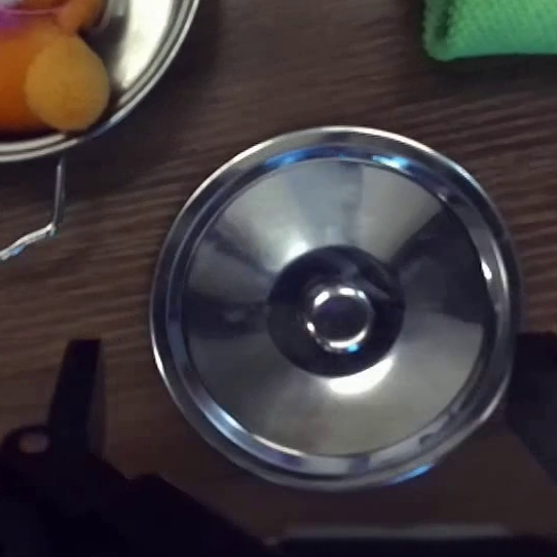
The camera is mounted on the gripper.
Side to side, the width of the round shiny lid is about 9.8 centimetres.
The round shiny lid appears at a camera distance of 20.5 centimetres.
